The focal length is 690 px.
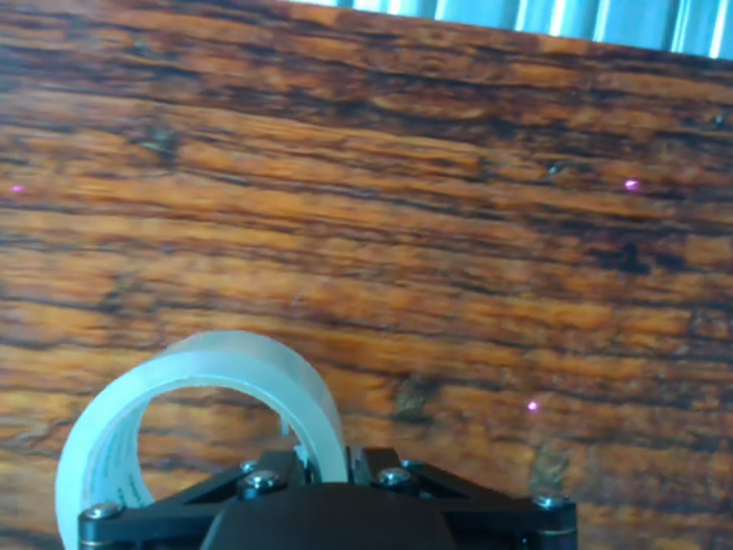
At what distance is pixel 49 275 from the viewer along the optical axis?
0.332m

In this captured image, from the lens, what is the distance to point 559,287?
0.345m

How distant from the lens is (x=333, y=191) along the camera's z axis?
33.9 cm

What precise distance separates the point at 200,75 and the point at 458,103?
127 mm

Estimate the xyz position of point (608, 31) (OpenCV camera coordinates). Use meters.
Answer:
(0.119, -0.120, 0.345)

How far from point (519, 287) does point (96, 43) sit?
0.239 meters

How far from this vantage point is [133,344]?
1.099ft

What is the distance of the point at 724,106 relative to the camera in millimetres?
348

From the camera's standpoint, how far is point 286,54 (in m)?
0.336

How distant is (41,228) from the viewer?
33.1 cm

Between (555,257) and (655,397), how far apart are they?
8.6 centimetres

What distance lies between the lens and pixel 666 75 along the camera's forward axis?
34.6 centimetres

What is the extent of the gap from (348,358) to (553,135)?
149 millimetres

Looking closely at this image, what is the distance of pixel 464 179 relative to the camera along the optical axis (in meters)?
0.342

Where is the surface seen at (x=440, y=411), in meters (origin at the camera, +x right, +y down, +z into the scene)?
(0.037, 0.068, 0.344)

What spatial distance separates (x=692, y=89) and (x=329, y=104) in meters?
0.179

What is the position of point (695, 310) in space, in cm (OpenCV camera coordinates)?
(16.3, 1.8, 34.9)

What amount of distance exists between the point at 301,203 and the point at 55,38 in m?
0.143
